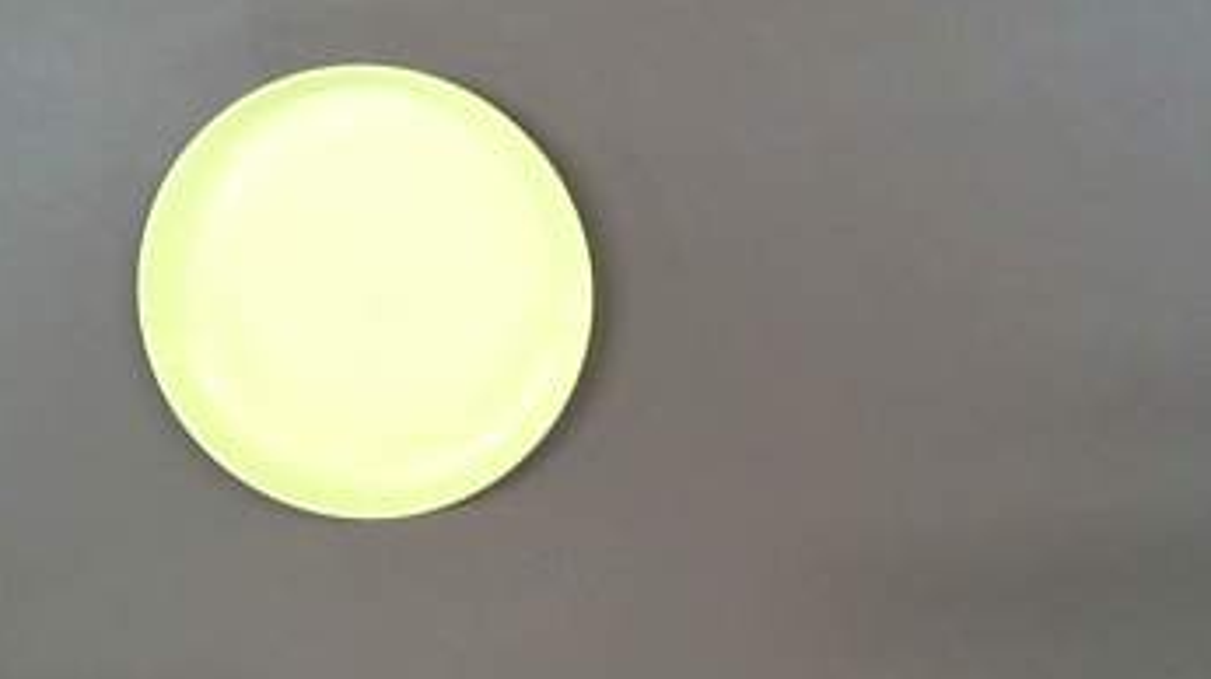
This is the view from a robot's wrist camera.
breadth of the yellow plate: 18cm
